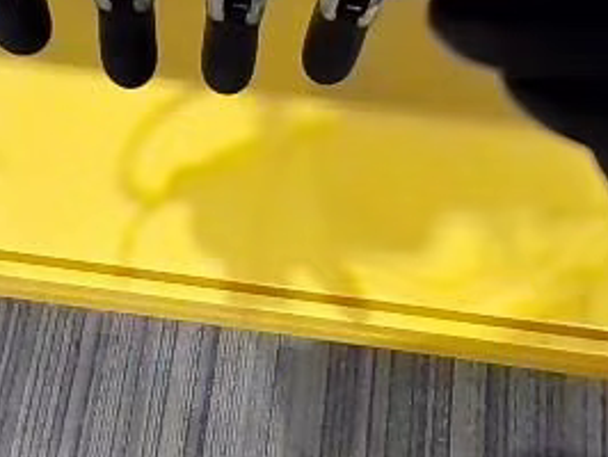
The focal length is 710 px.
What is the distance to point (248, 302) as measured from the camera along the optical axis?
43.8cm

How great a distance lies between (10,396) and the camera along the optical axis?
652 mm

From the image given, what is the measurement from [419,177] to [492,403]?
31.4 cm

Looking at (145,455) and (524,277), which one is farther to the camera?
(145,455)

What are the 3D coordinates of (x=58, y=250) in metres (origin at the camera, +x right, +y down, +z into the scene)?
(-0.156, 0.014, 0.438)

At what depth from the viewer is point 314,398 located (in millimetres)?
678

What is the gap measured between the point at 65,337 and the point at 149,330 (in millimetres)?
84

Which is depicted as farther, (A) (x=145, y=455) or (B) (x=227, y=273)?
(A) (x=145, y=455)

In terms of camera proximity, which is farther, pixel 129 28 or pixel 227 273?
pixel 227 273

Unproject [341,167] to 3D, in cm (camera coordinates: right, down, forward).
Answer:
(2.3, -3.9, 46.8)

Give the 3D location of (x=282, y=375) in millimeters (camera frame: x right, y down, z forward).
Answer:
(-21, 143, 681)

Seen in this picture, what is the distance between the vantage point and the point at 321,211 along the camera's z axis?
45.9cm

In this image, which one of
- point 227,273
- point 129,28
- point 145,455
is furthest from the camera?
point 145,455

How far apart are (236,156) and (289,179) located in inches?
1.49

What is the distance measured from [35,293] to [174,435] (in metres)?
0.267

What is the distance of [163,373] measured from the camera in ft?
2.203

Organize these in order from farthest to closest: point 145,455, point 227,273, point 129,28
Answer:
point 145,455 > point 227,273 > point 129,28

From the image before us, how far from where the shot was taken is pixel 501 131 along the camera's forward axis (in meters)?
0.480

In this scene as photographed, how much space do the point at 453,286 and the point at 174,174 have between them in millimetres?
190

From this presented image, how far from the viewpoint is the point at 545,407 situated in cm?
69.3

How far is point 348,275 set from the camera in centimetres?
44.8

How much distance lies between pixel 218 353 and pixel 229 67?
20.49 inches

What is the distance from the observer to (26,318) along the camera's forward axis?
67.6 centimetres
